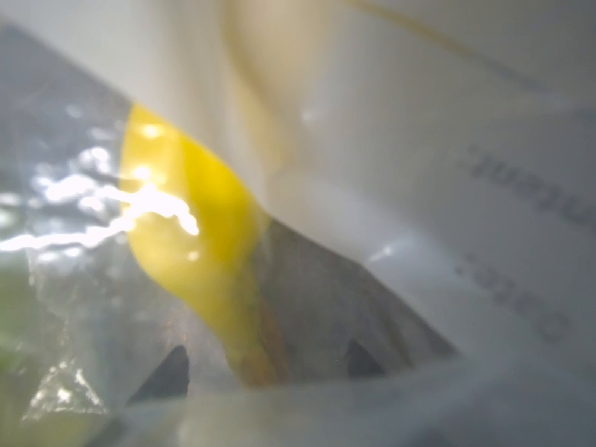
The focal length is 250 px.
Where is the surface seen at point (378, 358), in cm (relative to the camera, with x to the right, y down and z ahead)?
(3.3, 5.3, 11.1)

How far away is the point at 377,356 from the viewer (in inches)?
4.38

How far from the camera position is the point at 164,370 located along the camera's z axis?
0.075 metres

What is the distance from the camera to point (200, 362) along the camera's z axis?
11.6 centimetres

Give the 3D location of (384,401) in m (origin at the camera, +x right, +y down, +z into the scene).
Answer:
(0.023, 0.044, 0.071)

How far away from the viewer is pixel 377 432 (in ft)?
0.273

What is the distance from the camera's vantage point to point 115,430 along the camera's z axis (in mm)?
56

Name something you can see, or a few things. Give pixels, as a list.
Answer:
- yellow banana (189, 216)
- white printed label (503, 194)

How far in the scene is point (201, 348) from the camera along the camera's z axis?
0.117 meters

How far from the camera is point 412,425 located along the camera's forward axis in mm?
65

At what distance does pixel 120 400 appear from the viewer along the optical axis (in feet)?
0.377
